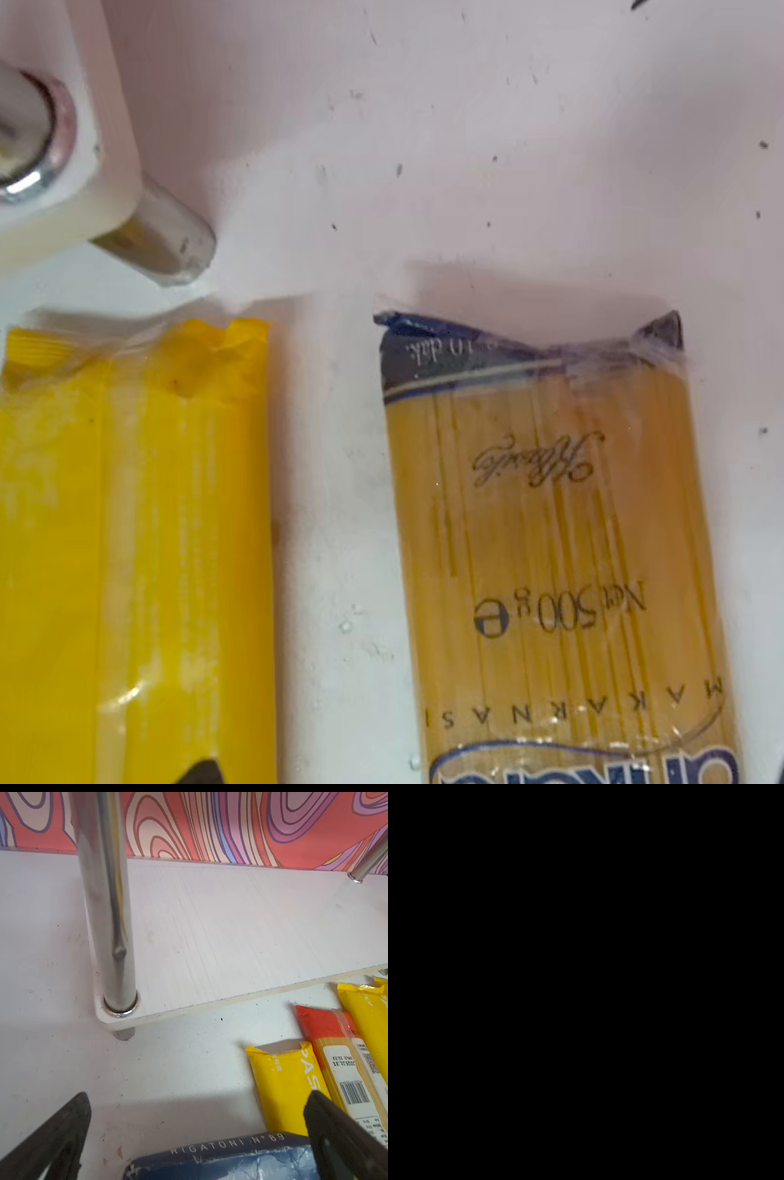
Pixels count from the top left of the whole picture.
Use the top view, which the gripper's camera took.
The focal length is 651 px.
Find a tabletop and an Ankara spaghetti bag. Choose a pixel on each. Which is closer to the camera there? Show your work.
Tabletop: pixel (604, 97), depth ≈ 20.7 cm
Ankara spaghetti bag: pixel (565, 568), depth ≈ 17.3 cm
Depths: 17.3 < 20.7
Closer: Ankara spaghetti bag
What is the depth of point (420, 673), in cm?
17.5
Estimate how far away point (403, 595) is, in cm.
19.7
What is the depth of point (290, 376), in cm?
20.7
